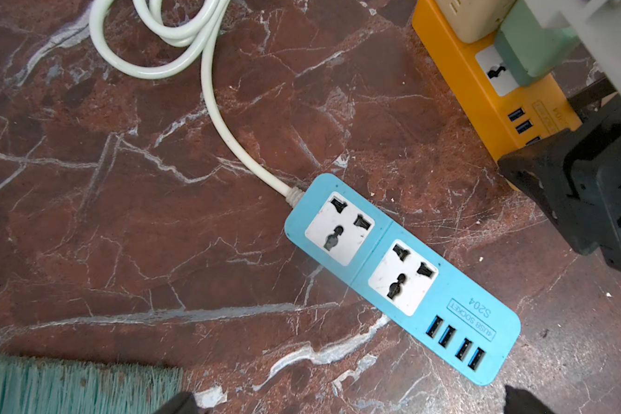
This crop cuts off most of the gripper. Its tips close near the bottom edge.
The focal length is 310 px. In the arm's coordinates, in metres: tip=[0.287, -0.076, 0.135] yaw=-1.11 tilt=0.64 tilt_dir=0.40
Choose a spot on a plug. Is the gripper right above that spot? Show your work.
Plug: at (530, 45)
Spot straight below the gripper: (342, 340)
Offset right in the picture ≈ 0.117 m
Offset up in the picture ≈ 0.174 m
Picture right, in the arm's axes = (cos(yaw), sin(yaw)) = (cos(-1.11), sin(-1.11)) = (0.445, -0.896)
Picture up, in the arm's axes = (-sin(yaw), cos(yaw)) = (0.896, 0.445)
Move = offset right · picture right + offset up · picture up = 0.117 · (0.445, -0.896) + 0.174 · (0.896, 0.445) = (0.208, -0.027) m
Goal = tip + move = (0.287, -0.076) + (0.208, -0.027) = (0.495, -0.103) m
Length of the move = √(0.208² + (-0.027)²) = 0.210 m
Lined up (within 0.02 m)? 0.210 ≥ 0.02, so no
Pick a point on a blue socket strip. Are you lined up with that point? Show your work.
Blue socket strip: at (400, 277)
Spot straight below the gripper: (342, 340)
Offset right in the picture ≈ 0.036 m
Offset up in the picture ≈ 0.040 m
Picture right, in the arm's axes = (cos(yaw), sin(yaw)) = (cos(-1.11), sin(-1.11)) = (0.445, -0.896)
Picture up, in the arm's axes = (-sin(yaw), cos(yaw)) = (0.896, 0.445)
Move = offset right · picture right + offset up · picture up = 0.036 · (0.445, -0.896) + 0.040 · (0.896, 0.445) = (0.052, -0.014) m
Goal = tip + move = (0.287, -0.076) + (0.052, -0.014) = (0.339, -0.090) m
Length of the move = √(0.052² + (-0.014)²) = 0.054 m
Lined up (within 0.02 m)? 0.054 ≥ 0.02, so no
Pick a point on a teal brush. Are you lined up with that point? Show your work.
Teal brush: at (67, 411)
Spot straight below the gripper: (342, 340)
Offset right in the picture ≈ -0.173 m
Offset up in the picture ≈ -0.038 m
Picture right, in the arm's axes = (cos(yaw), sin(yaw)) = (cos(-1.11), sin(-1.11)) = (0.445, -0.896)
Picture up, in the arm's axes = (-sin(yaw), cos(yaw)) = (0.896, 0.445)
Move = offset right · picture right + offset up · picture up = -0.173 · (0.445, -0.896) + (-0.038) · (0.896, 0.445) = (-0.111, 0.138) m
Goal = tip + move = (0.287, -0.076) + (-0.111, 0.138) = (0.176, 0.062) m
Length of the move = √((-0.111)² + 0.138²) = 0.177 m
Lined up (within 0.02 m)? 0.177 ≥ 0.02, so no
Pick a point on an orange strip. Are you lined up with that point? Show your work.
Orange strip: at (477, 83)
Spot straight below the gripper: (342, 340)
Offset right in the picture ≈ 0.093 m
Offset up in the picture ≈ 0.166 m
Picture right, in the arm's axes = (cos(yaw), sin(yaw)) = (cos(-1.11), sin(-1.11)) = (0.445, -0.896)
Picture up, in the arm's axes = (-sin(yaw), cos(yaw)) = (0.896, 0.445)
Move = offset right · picture right + offset up · picture up = 0.093 · (0.445, -0.896) + 0.166 · (0.896, 0.445) = (0.190, -0.009) m
Goal = tip + move = (0.287, -0.076) + (0.190, -0.009) = (0.477, -0.085) m
Length of the move = √(0.190² + (-0.009)²) = 0.190 m
Lined up (within 0.02 m)? 0.190 ≥ 0.02, so no
